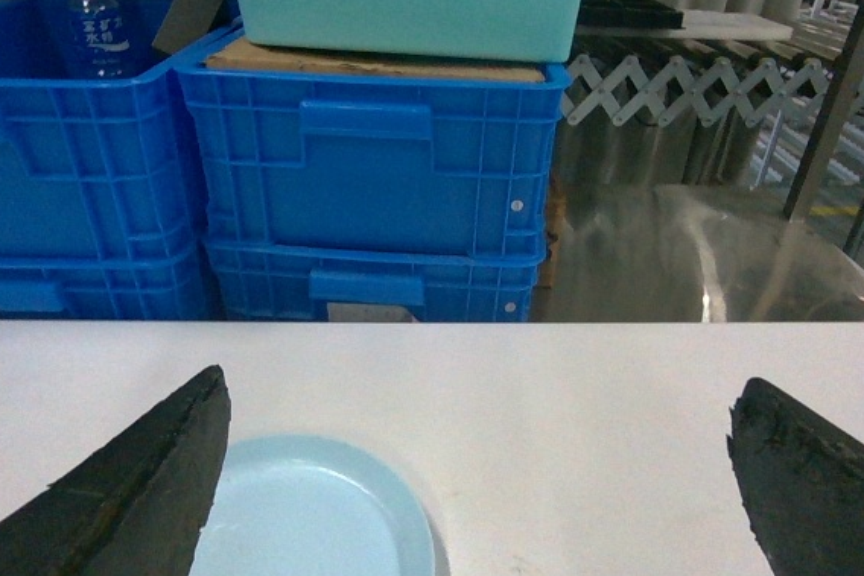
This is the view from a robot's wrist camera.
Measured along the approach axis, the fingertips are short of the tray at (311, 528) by 15cm.
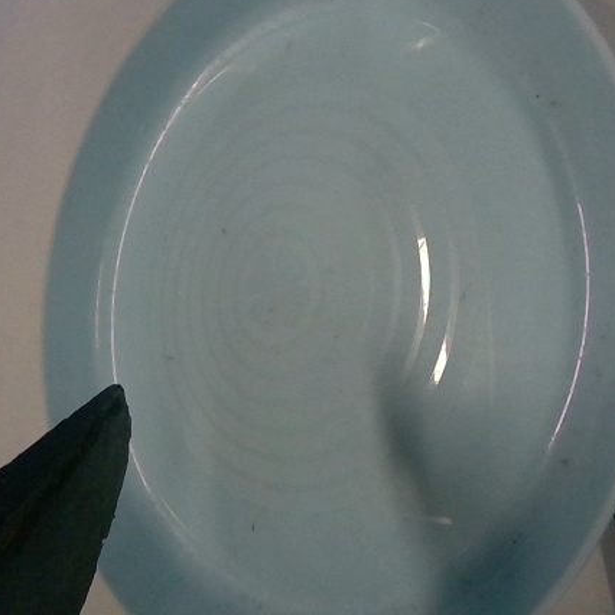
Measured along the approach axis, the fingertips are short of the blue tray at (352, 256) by 4cm.
